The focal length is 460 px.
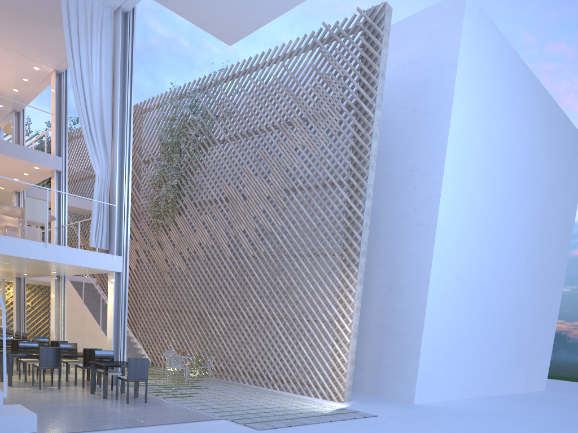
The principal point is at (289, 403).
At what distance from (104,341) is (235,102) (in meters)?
3.97

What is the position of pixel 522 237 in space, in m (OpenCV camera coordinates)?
(3.65, -2.58, 7.24)

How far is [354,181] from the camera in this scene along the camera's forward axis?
5.04 meters

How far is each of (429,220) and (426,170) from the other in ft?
1.93

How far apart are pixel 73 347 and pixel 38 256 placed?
3.90 feet

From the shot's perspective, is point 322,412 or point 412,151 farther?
point 412,151

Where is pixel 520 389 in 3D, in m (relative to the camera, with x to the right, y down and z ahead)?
(4.15, -0.25, 8.31)

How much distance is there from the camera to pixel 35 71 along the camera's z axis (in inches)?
233

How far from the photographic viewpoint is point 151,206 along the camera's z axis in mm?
7445

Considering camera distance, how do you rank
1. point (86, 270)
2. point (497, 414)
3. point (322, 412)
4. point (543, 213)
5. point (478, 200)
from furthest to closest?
point (543, 213) → point (478, 200) → point (497, 414) → point (86, 270) → point (322, 412)

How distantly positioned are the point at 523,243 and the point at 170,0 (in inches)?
226

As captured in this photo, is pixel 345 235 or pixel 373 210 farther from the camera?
pixel 373 210

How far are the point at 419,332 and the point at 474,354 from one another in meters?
1.55

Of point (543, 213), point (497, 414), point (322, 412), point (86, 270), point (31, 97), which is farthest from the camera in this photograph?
point (543, 213)

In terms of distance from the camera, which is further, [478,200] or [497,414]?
[478,200]

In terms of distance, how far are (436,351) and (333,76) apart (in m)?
3.37

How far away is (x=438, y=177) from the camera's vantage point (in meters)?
5.43

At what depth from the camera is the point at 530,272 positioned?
25.3 feet

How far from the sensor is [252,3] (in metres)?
4.63

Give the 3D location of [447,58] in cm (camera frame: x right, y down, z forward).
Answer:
(181, -392, 528)

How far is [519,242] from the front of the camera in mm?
7167

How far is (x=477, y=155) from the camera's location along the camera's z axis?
5848 mm

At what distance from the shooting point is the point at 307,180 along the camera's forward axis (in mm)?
5422
